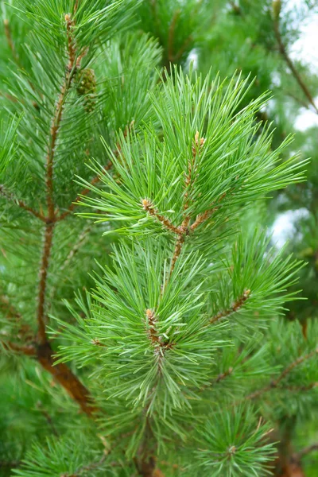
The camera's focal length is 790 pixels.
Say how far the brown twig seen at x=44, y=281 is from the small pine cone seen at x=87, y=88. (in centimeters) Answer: 22.2 cm
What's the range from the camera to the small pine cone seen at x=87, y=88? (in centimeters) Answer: 75.6 cm
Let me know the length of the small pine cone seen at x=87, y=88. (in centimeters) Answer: 4.2 cm
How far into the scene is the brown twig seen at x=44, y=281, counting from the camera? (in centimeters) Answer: 85.9 cm
